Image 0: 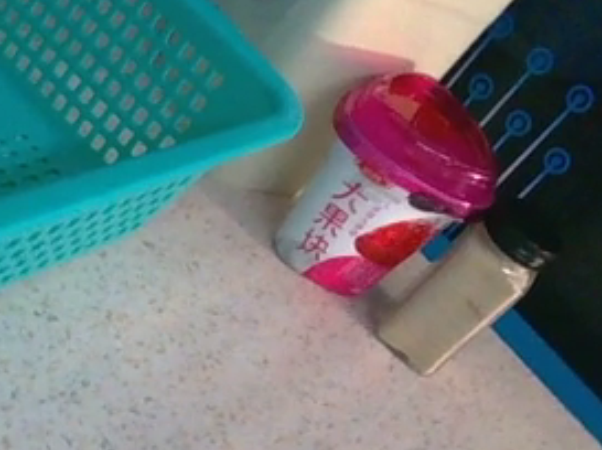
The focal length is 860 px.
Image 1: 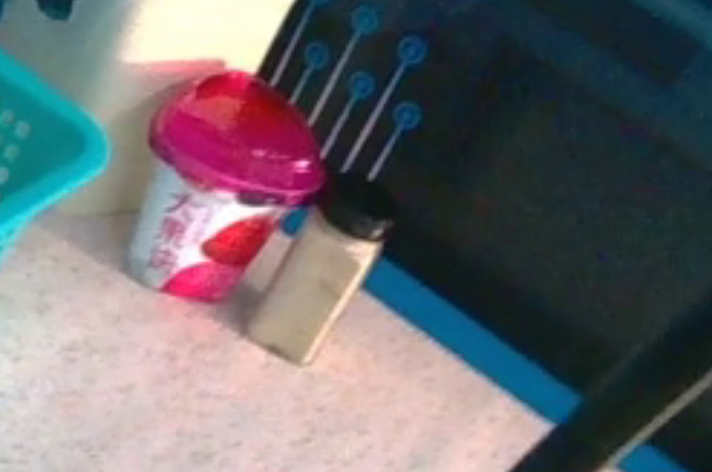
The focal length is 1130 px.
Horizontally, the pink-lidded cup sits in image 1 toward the left.
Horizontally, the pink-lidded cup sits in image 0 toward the right.
